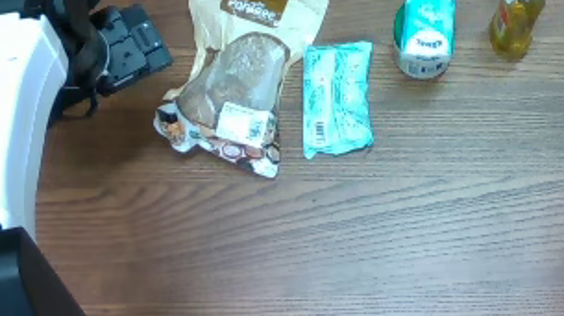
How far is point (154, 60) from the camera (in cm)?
77.6
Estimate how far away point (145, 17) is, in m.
0.790
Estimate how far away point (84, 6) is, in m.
0.623
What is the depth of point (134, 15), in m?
0.789
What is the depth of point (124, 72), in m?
0.749
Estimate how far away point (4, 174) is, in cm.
46.3
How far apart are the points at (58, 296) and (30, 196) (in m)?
0.069
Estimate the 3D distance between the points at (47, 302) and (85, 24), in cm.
24.1
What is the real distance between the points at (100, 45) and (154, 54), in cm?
8.2
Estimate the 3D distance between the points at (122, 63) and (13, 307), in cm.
35.8
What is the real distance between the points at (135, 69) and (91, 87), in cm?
4.1
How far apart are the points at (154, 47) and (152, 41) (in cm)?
0.6
